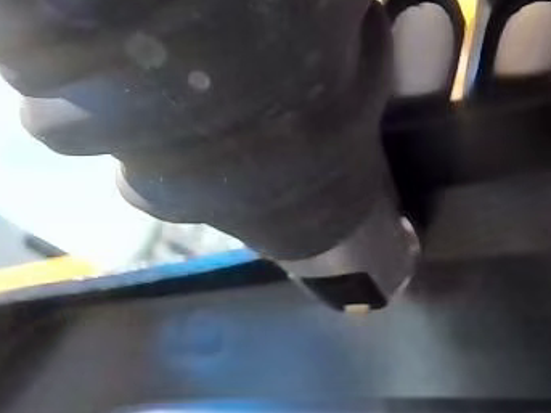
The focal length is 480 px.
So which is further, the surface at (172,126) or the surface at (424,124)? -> That would be the surface at (424,124).
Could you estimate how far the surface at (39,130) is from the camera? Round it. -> It's about 6 cm away.
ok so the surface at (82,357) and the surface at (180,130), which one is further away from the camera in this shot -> The surface at (82,357) is further.
